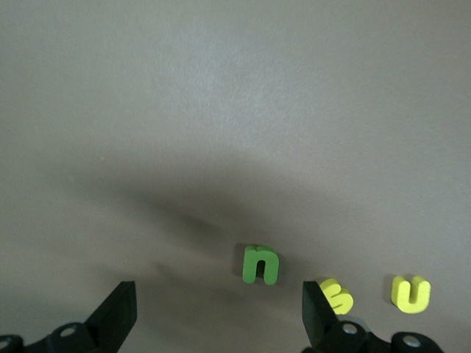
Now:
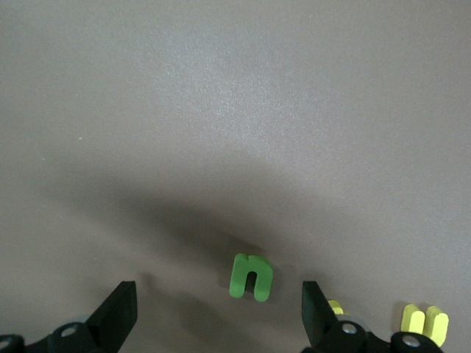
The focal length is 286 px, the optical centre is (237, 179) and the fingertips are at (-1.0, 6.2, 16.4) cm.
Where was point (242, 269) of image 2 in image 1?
[252, 258]
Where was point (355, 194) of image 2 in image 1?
[345, 186]
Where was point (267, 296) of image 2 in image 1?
[275, 279]
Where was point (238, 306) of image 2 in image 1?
[250, 289]
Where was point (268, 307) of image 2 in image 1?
[276, 289]
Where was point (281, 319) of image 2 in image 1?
[289, 298]
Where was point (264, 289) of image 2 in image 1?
[272, 274]
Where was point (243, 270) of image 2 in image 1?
[253, 259]
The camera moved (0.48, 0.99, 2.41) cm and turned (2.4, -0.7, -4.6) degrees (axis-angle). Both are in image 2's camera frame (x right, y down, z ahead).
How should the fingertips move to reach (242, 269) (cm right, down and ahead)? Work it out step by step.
Same point in image 1: (252, 258)
Lens distortion: small
Corrected for the turn = (252, 258) rotated by (-2.4, 0.7, 4.6) degrees = (249, 272)
Shift in x = 249 - 242 = 7 px, too small to triangulate
Estimated depth ≈ 16.2 cm
Right of the camera = (x - centre x) × depth / focal length = (242 - 237) × 16.2 / 286 = 0.3 cm
Down from the camera = (y - centre y) × depth / focal length = (269 - 179) × 16.2 / 286 = 5.1 cm
From the fingertips = (right, down, depth) - fingertips = (0.3, 5.1, 16.2) - (-1.0, 6.2, 16.4) = (1.3, -1.1, -0.2) cm
Would closing now pinch that exact spot? maybe
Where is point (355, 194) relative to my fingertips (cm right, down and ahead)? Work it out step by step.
Same point in image 1: (345, 186)
Lens distortion: small
Corrected for the turn = (345, 186) rotated by (-2.4, 0.7, 4.6) degrees = (348, 207)
Shift in y = 207 - 194 = 13 px
Pixels from centre = 207 - 179 = 28 px
Depth = (focal length × move down - pixels from centre × move ahead) / shift = (286 × 0.99 - 28 × 2.41) / 13 = (283.14 - 67.48) / 13 = 215.66 / 13 = 16.6 cm
Right of the camera = (x - centre x) × depth / focal length = (355 - 237) × 16.6 / 286 = 6.8 cm
Down from the camera = (y - centre y) × depth / focal length = (194 - 179) × 16.6 / 286 = 0.9 cm
From the fingertips = (right, down, depth) - fingertips = (6.8, 0.9, 16.6) - (-1.0, 6.2, 16.4) = (7.8, -5.3, 0.2) cm
Would closing now pinch that exact spot? no
